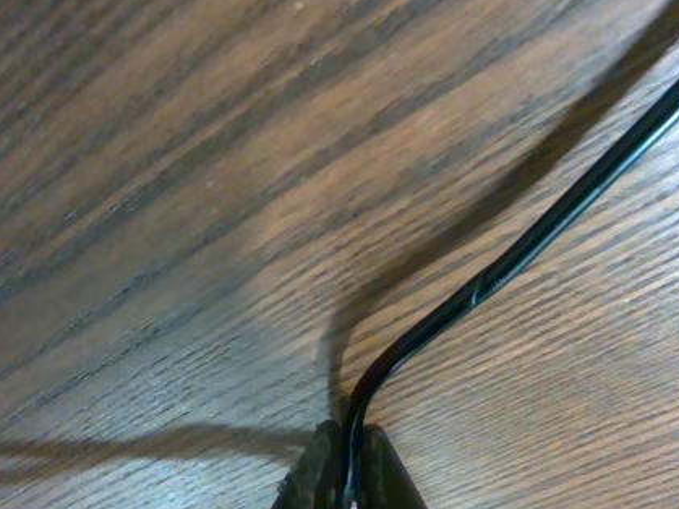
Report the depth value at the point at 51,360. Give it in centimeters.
9.9 cm
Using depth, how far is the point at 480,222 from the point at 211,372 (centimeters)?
5.5 cm
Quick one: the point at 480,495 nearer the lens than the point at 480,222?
no
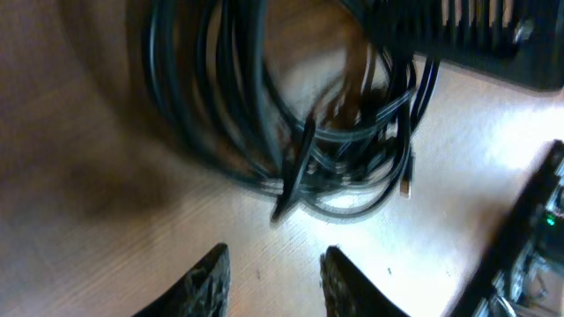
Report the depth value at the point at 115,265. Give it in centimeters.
9.7 cm
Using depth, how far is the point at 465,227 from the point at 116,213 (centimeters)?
31.8 cm
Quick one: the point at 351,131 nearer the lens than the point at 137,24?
no
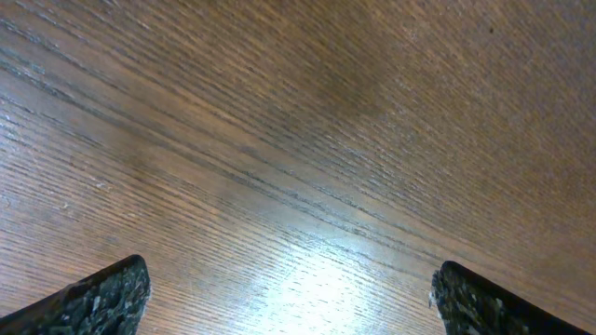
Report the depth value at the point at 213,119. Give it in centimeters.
10.9 cm
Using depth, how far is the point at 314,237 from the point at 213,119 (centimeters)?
6.8 cm
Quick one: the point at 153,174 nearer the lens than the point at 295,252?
yes
